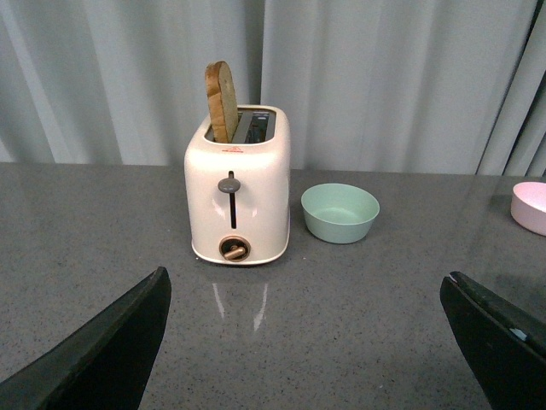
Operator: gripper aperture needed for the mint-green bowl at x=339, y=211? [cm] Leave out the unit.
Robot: 11.3
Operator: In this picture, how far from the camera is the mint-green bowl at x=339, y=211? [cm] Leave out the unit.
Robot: 58.0
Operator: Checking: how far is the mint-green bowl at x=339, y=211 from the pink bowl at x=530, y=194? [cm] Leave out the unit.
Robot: 35.8
